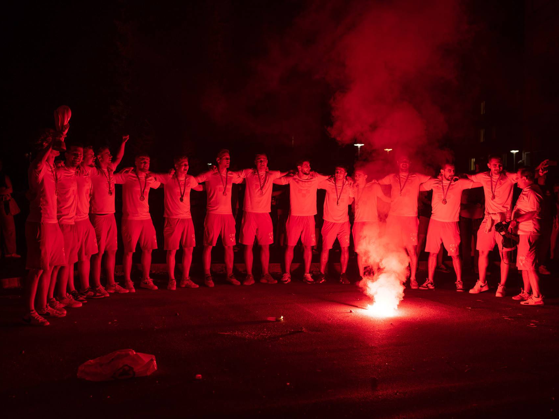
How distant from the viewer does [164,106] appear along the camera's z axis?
18.3 m

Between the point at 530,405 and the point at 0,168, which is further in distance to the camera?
the point at 0,168

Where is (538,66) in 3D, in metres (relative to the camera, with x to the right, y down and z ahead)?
(14.30, -7.89, 30.91)

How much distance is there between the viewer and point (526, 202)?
8.71 meters

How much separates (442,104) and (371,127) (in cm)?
169

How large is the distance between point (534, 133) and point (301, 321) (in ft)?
92.5

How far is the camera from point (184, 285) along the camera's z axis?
9857 millimetres

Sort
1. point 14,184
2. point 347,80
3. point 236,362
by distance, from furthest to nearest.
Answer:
point 14,184, point 347,80, point 236,362

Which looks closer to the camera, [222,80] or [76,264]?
[76,264]

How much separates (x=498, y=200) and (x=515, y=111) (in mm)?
27093

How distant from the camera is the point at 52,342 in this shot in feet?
20.7

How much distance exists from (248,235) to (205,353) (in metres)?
4.51

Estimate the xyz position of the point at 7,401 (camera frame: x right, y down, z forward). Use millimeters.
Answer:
(-2227, 1576, 4597)

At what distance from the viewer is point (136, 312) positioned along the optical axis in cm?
785

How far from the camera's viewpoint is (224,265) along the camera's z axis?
11.9 m

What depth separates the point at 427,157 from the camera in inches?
439

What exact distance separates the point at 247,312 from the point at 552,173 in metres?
22.4

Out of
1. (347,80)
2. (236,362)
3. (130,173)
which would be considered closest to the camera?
(236,362)

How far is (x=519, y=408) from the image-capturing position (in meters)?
4.55

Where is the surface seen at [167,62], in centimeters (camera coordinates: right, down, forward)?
(-357, -467, 1782)

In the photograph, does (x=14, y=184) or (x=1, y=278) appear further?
(x=14, y=184)

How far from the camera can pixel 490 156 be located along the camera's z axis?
9.58 meters

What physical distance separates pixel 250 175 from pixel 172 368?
5469mm
